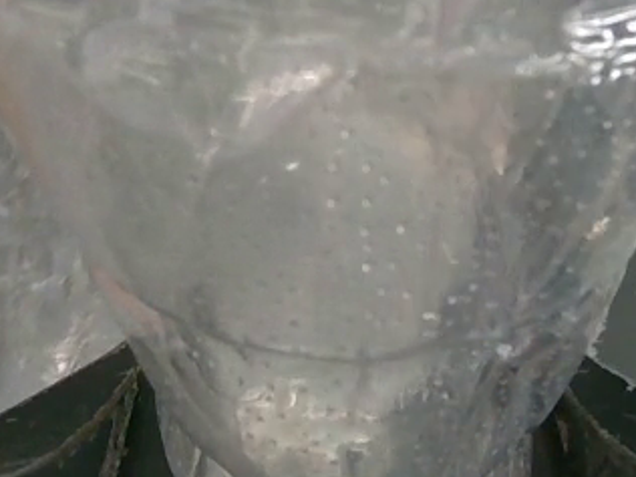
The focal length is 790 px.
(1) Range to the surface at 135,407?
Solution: 0.100 m from the camera.
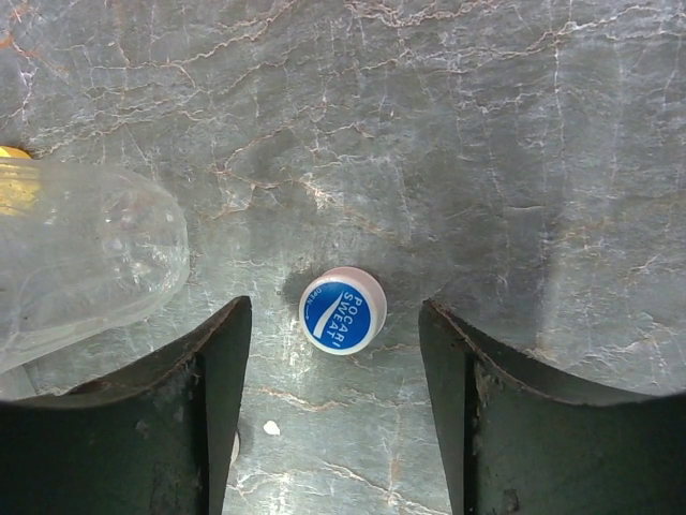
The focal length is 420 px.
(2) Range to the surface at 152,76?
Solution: 0.174 m from the camera.
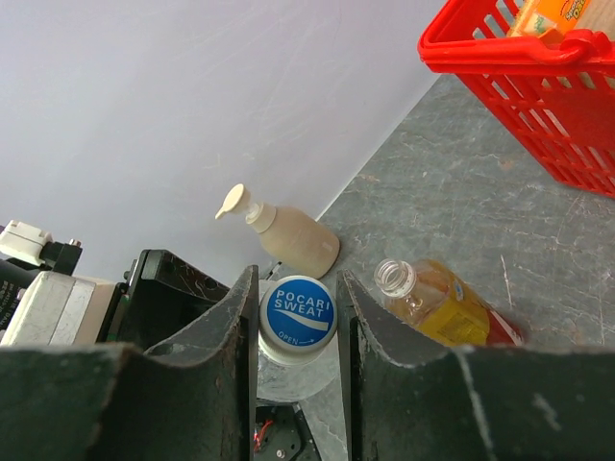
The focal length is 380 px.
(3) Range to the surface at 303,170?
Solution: 0.765 m from the camera.
